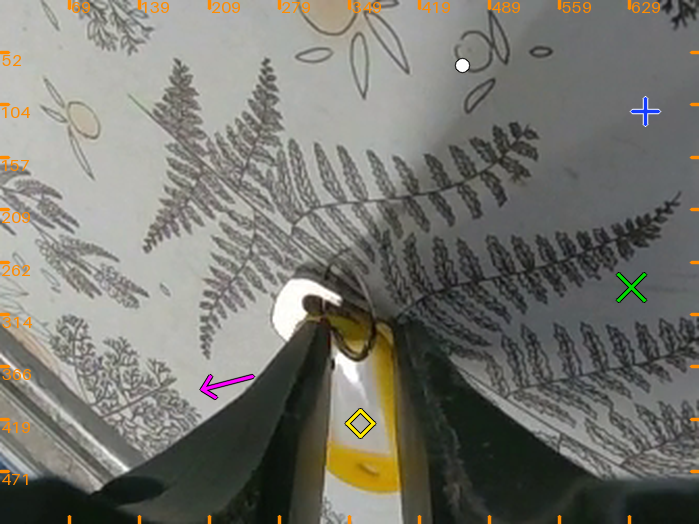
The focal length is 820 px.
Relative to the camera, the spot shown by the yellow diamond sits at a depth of seventeen centimetres.
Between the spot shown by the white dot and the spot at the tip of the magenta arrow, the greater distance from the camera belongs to the spot at the tip of the magenta arrow.
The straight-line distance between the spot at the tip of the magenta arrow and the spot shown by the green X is eleven centimetres.
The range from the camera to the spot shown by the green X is twelve centimetres.
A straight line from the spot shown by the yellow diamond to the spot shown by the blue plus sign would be nine centimetres long.
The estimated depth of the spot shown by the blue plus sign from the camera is eleven centimetres.
